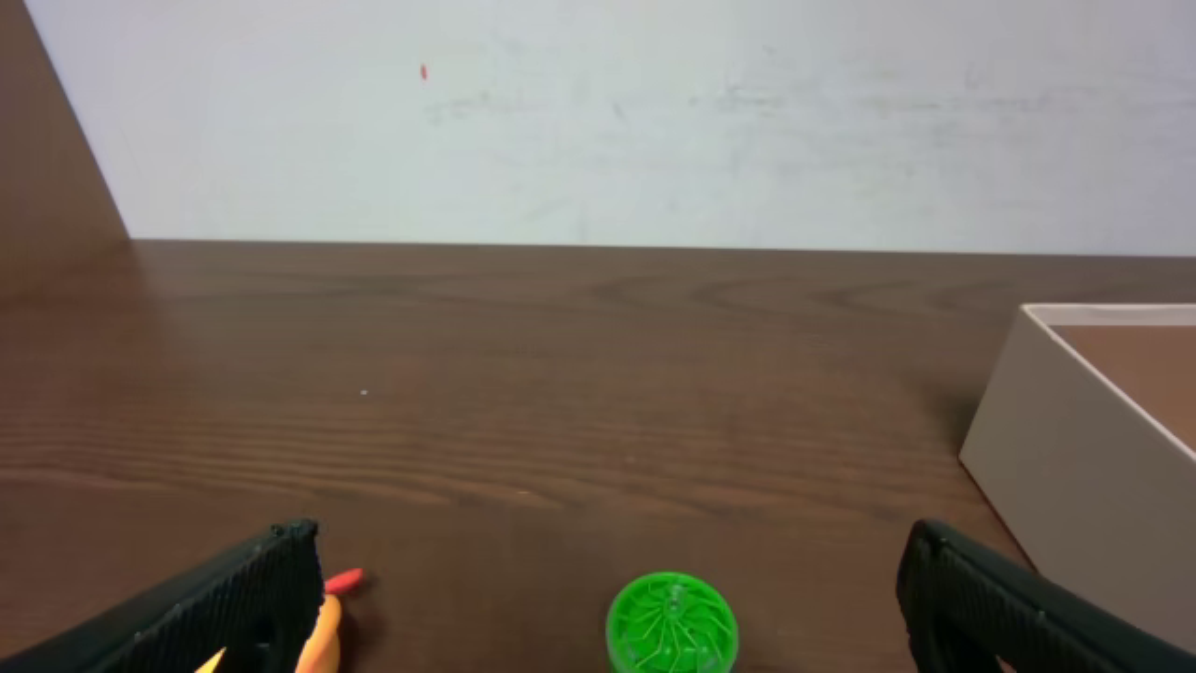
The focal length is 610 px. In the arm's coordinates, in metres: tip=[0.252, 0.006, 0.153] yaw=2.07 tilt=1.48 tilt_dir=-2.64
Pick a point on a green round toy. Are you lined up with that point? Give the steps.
Green round toy: pixel (669, 619)
Where the gripper would land if lowered straight down: below the picture
Offset right in the picture ≈ 0.027 m
Offset up in the picture ≈ 0.081 m
Picture right, in the arm's axes = (cos(yaw), sin(yaw)) = (cos(2.07), sin(2.07)) = (-0.479, 0.878)
Picture up, in the arm's axes = (-sin(yaw), cos(yaw)) = (-0.878, -0.479)
Move = offset right × picture right + offset up × picture up = 0.027 × (-0.479, 0.878) + 0.081 × (-0.878, -0.479) = (-0.084, -0.015) m
Goal = tip + move = (0.252, 0.006) + (-0.084, -0.015) = (0.168, -0.009) m
Distance to move = √((-0.084)² + (-0.015)²) = 0.085 m
Lined up (within 0.02 m)? 0.085 ≥ 0.02, so no
